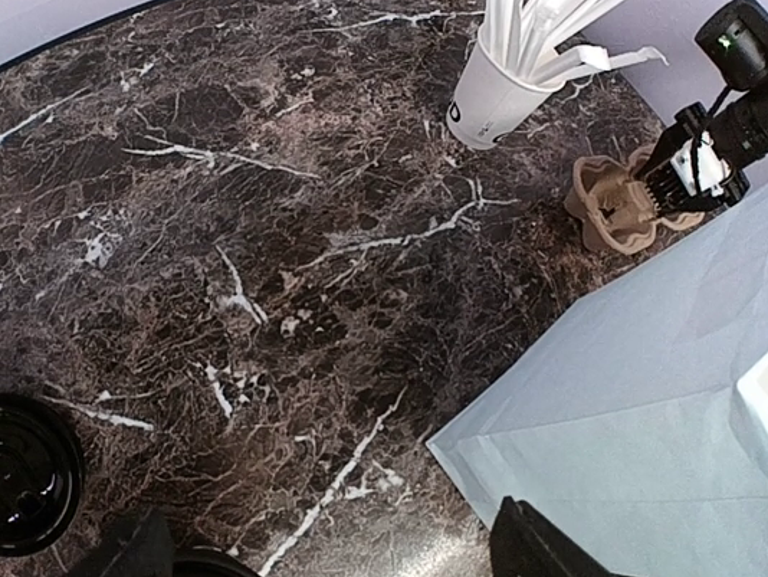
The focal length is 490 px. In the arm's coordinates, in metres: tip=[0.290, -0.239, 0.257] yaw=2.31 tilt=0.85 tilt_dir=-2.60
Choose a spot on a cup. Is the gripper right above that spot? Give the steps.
Cup: pixel (492, 102)
Where the gripper would land: (255, 494)
Error right in the picture ≈ 0.186 m
Error up in the picture ≈ 0.304 m
Picture right, in the arm's axes = (cos(yaw), sin(yaw)) = (cos(2.31), sin(2.31)) = (-0.674, 0.739)
Picture up, in the arm's axes = (-sin(yaw), cos(yaw)) = (-0.739, -0.674)
Move = error right × picture right + error up × picture up = 0.186 × (-0.674, 0.739) + 0.304 × (-0.739, -0.674) = (-0.350, -0.067) m
Goal = tip + move = (0.290, -0.239) + (-0.350, -0.067) = (-0.060, -0.306) m
Length of the move = √((-0.350)² + (-0.067)²) = 0.356 m
Lined up (within 0.02 m)? 0.356 ≥ 0.02, so no
